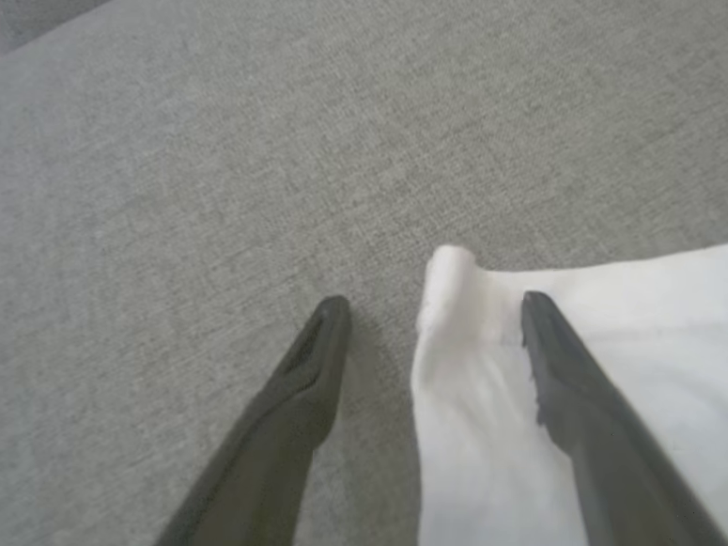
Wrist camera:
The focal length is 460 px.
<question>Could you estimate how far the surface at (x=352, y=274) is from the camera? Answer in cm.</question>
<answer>11.2cm</answer>
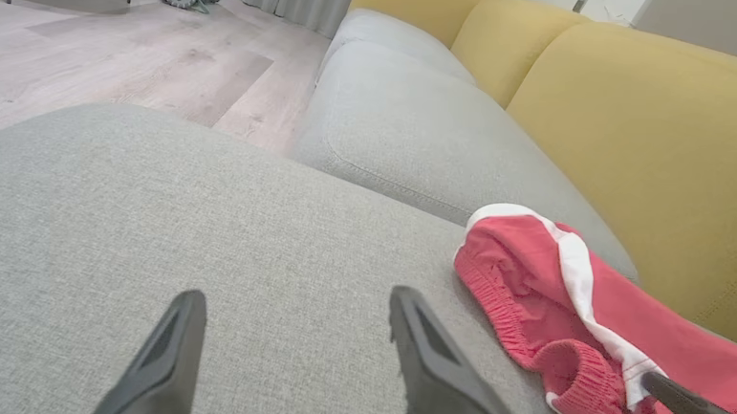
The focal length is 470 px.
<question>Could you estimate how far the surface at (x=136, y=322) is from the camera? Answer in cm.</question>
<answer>21.4cm</answer>
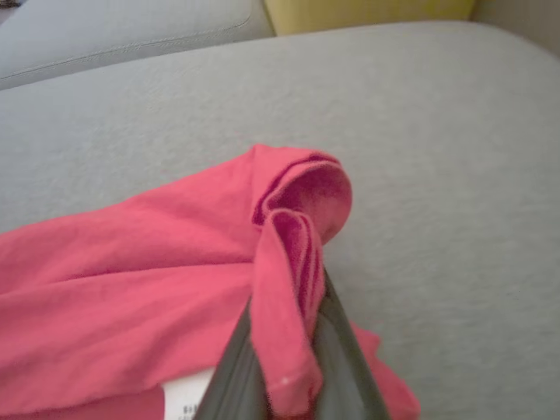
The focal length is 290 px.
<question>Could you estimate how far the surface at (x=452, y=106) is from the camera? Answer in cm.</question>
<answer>20.2cm</answer>
